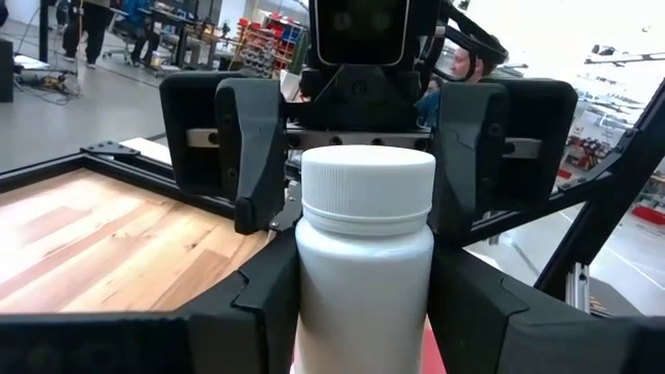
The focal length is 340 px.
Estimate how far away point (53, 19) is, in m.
3.789
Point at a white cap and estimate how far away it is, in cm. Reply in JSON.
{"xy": [368, 182], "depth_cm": 7.6}
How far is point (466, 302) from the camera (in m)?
0.074
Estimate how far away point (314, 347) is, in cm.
8.9
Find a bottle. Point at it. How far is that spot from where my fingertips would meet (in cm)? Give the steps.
Where the fingertips would meet: at (366, 248), depth ≈ 11.0 cm
Bottle: at (364, 234), depth ≈ 7.9 cm
Forward = object depth − fingertip depth = 7.9 − 11.0 = -3.1 cm
Right of the fingertips ≈ -0.3 cm
Down from the fingertips ≈ -0.9 cm
Straight-line distance = √(forward² + right² + down²) = √((-3.1)² + (-0.3)² + (-0.9)²) = 3.2 cm
